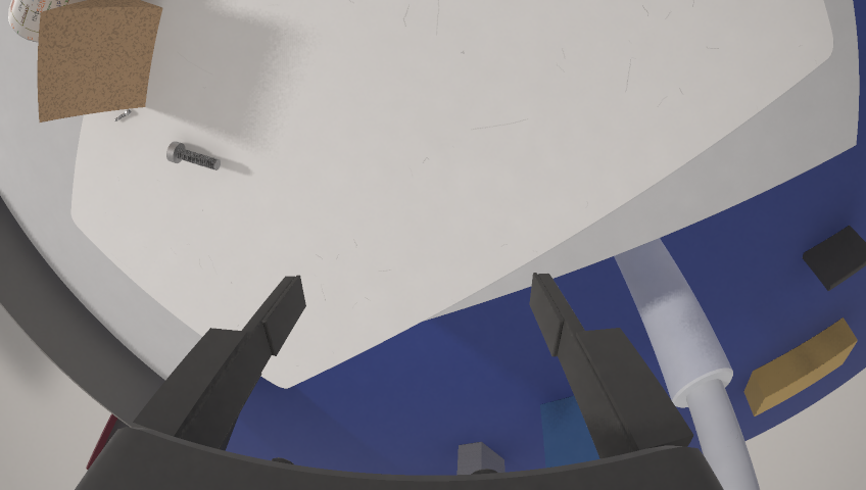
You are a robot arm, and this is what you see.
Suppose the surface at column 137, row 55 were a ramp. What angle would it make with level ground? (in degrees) 55
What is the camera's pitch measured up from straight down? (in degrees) 38
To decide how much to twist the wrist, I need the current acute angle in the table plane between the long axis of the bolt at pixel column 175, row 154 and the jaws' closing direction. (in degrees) 20
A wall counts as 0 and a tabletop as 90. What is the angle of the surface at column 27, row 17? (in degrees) 59
